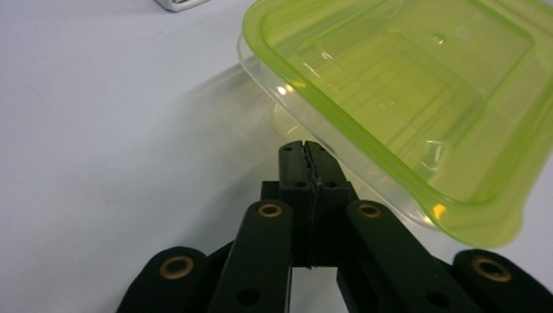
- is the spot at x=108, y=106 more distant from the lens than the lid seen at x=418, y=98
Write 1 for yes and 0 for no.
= 0
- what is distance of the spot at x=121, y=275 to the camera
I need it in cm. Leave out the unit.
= 9.9
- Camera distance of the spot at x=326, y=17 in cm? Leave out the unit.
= 17.4
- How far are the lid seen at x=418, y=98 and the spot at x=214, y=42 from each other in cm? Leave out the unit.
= 12.3
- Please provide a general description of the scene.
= A black robotic gripper extends from the bottom of the view towards a clear plastic container with a translucent green lid. The container rests on a plain white surface, and part of a light-coloured object is visible at the top edge of the view.
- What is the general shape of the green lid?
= Rectangular with rounded corners
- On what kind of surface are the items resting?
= A plain white surface
